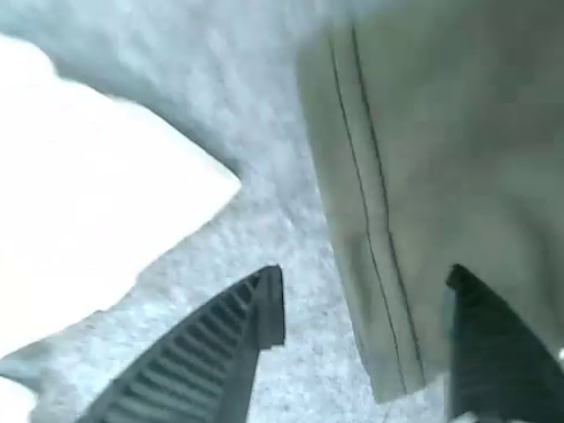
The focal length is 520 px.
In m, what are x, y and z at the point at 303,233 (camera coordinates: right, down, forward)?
(0.007, 0.007, 0.163)

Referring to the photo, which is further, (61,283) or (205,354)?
(61,283)

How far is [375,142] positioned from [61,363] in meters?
0.13

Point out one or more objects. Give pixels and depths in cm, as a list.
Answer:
- olive shirt (499, 126): 14.7 cm
- white shirt (53, 183): 14.2 cm

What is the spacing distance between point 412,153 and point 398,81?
0.072ft

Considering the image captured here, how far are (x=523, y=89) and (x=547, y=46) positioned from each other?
0.041 feet

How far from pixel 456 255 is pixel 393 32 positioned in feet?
0.23

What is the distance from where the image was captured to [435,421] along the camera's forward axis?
8.19 inches

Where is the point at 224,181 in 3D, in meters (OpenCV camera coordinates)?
(-0.016, -0.008, 0.143)

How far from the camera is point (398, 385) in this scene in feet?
0.64

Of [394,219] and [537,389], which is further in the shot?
[394,219]

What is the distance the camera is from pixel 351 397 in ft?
0.65

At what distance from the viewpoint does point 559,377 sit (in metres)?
0.08

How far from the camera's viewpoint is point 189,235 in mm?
160

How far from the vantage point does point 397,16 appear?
129 mm

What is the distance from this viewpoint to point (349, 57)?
0.443 feet

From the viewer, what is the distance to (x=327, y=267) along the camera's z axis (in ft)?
0.56

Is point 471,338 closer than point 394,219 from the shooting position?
Yes
